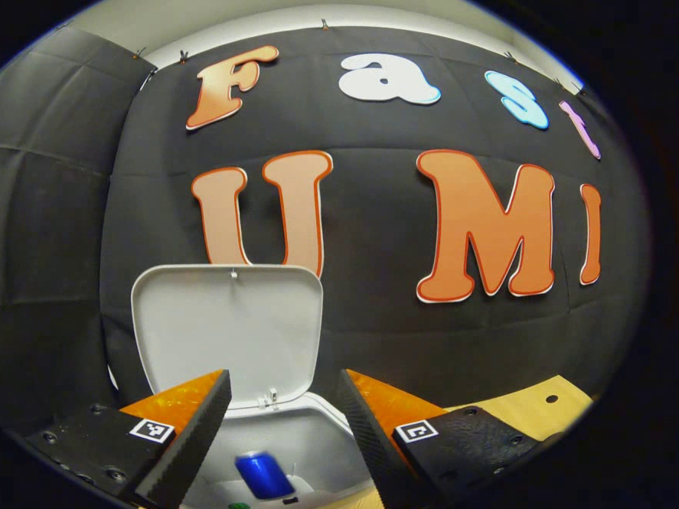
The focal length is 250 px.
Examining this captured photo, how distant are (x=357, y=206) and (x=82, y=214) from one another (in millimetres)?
710

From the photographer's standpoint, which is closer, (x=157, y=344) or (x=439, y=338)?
(x=157, y=344)

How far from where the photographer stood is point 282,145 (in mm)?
433

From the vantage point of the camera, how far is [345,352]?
0.479 m

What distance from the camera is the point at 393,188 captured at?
416 millimetres

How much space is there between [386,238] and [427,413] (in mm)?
365

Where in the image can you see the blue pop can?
(262, 474)

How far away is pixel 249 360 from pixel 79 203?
66.8 centimetres

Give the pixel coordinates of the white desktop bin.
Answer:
(321,445)

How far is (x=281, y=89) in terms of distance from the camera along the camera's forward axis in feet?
1.390

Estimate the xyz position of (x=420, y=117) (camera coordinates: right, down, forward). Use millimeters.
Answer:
(181, -302, 402)

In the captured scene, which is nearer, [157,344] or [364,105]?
[157,344]

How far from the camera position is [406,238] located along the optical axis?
42.6 cm

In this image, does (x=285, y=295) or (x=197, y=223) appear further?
(x=197, y=223)

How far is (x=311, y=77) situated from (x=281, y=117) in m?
0.140

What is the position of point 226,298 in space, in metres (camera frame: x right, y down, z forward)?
(-0.114, 0.052, 0.228)

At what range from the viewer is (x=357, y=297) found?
0.454 m

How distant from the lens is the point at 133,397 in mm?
409

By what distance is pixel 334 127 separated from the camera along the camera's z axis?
41.8cm
